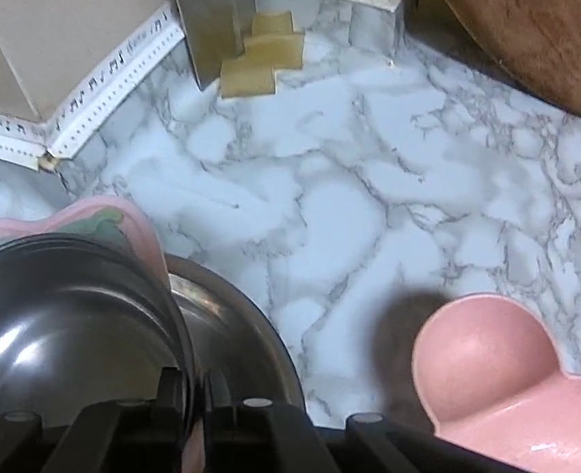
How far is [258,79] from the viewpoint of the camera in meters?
0.391

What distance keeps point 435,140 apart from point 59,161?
0.263 m

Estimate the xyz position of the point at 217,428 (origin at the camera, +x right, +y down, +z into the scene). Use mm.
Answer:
(-14, 39, 97)

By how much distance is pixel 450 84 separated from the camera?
0.406 meters

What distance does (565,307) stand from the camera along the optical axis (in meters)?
0.289

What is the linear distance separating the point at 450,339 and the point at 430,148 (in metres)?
0.177

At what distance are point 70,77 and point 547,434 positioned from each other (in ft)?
1.097

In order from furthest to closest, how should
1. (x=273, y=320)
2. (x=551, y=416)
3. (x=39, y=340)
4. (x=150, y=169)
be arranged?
1. (x=150, y=169)
2. (x=273, y=320)
3. (x=551, y=416)
4. (x=39, y=340)

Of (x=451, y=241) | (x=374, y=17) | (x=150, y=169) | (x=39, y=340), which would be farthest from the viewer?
(x=374, y=17)

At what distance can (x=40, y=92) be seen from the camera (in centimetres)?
26.8

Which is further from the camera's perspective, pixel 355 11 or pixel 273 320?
pixel 355 11

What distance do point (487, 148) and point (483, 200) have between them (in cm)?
5.2

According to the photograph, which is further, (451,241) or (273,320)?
(451,241)

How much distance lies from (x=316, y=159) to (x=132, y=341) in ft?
0.721

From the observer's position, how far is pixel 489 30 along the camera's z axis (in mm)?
361

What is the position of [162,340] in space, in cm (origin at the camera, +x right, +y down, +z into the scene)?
(-4.3, 3.5, 16.5)

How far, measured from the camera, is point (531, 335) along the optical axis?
0.723ft

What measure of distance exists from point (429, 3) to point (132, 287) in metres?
0.419

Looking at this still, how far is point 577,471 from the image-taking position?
204 millimetres

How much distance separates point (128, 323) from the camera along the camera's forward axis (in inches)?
6.69

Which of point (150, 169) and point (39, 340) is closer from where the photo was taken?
point (39, 340)

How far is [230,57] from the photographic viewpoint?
402 mm

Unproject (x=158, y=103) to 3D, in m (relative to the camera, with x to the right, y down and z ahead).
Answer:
(-0.097, -0.102, 0.367)
